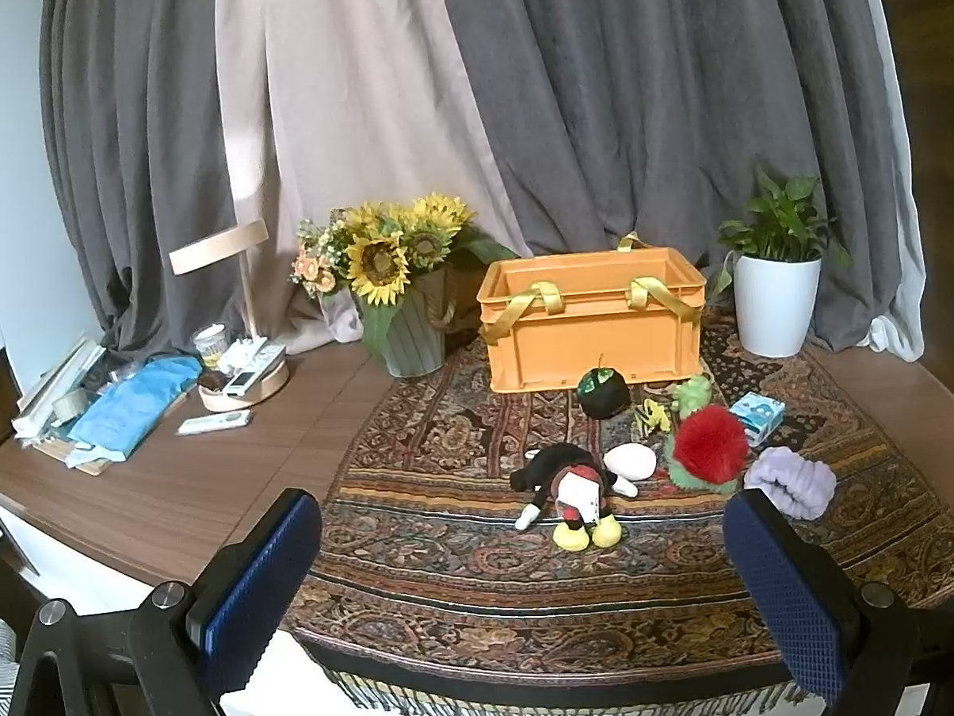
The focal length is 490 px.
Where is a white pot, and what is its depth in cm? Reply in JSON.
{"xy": [776, 296], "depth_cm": 63.1}
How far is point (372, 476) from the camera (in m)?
0.535
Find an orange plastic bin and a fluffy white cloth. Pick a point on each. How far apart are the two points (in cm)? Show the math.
Orange plastic bin: at (556, 317), depth ≈ 61.1 cm
Fluffy white cloth: at (798, 485), depth ≈ 38.4 cm
Difference across the image ≈ 26.7 cm
Depth difference = 61.1 - 38.4 = 22.7 cm
Total distance = √(difference across the image² + depth difference²) = √(26.7² + 22.7²) = 35.0 cm
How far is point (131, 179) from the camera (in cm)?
73.1
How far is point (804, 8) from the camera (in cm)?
48.0
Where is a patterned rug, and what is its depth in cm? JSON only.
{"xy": [437, 610], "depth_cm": 36.0}
